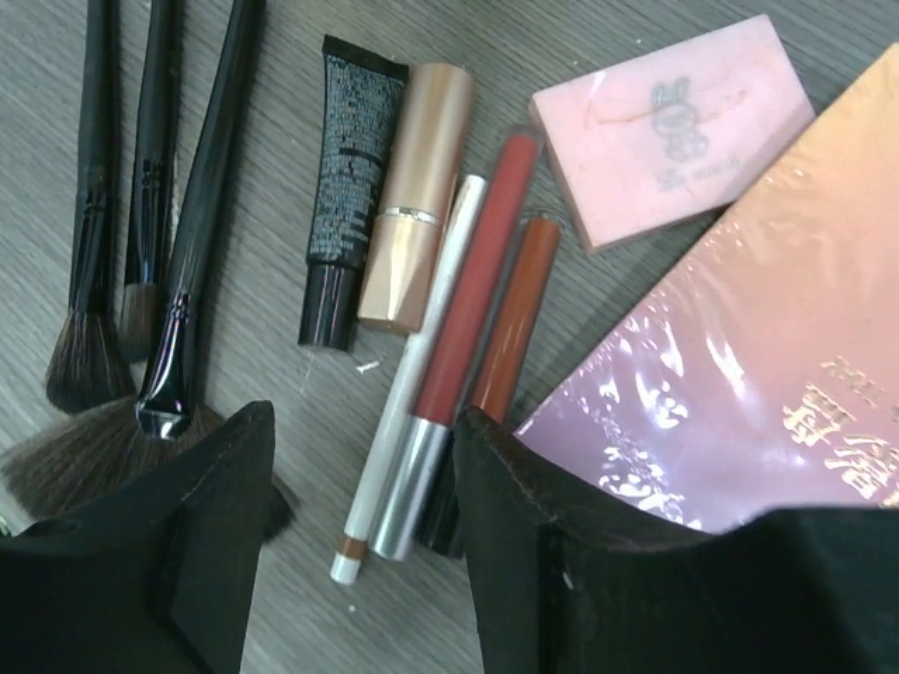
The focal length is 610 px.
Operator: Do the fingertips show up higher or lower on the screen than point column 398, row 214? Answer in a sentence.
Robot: The fingertips are lower in the camera image.
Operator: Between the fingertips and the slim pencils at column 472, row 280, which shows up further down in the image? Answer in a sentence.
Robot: In the image, the fingertips appear further down.
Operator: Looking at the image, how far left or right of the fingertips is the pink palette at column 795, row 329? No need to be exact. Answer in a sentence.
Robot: That's 11 cm to the right.
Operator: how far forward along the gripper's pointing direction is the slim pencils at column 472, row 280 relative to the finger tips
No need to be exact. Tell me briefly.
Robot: Something like 5 cm.
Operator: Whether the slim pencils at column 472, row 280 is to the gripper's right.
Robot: yes
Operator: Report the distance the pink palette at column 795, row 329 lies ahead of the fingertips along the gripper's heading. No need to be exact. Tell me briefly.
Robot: Close to 2 cm.
